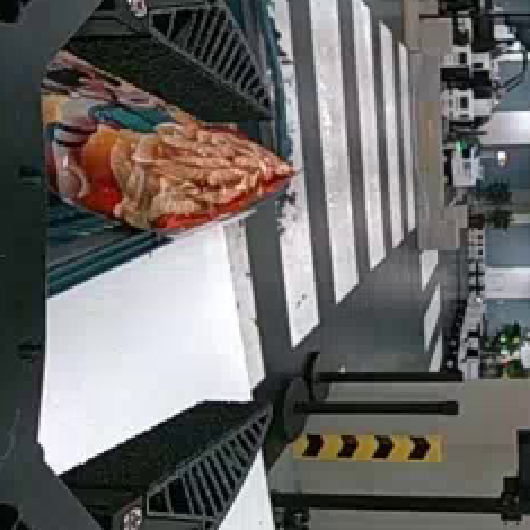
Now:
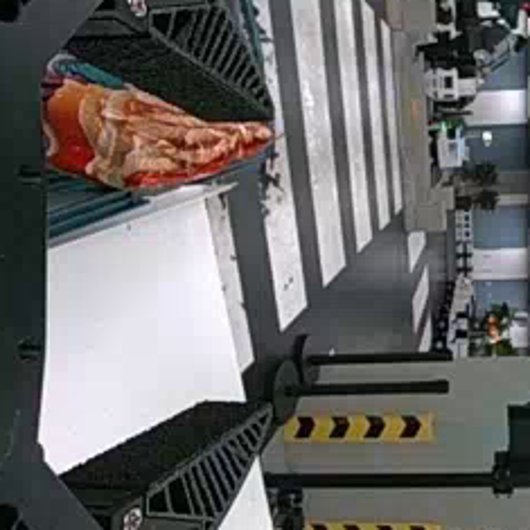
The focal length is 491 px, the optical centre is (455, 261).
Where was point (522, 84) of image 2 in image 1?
out of view
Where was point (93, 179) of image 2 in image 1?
[120, 220]
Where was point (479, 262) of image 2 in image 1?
[491, 281]
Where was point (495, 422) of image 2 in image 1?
[504, 447]
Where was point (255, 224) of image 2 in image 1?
[271, 242]
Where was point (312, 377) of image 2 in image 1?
[321, 395]
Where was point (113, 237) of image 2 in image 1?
[135, 264]
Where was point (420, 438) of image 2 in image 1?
[429, 460]
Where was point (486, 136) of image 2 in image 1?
[500, 156]
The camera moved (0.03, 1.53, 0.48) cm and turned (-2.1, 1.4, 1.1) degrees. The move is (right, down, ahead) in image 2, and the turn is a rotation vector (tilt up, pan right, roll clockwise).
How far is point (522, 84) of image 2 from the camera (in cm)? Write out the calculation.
Match in image 1: out of view, so can't triangulate
Estimated depth ≈ 1115.3 cm
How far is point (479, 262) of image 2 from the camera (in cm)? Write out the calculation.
Match in image 1: (491, 281)
Lens distortion: small
With the camera's turn undone = (491, 281) rotated by (2.1, -1.4, -1.1) degrees = (479, 262)
Shift in x = 479 - 479 = 0 px, too small to triangulate
Estimated depth ≈ 1193.0 cm
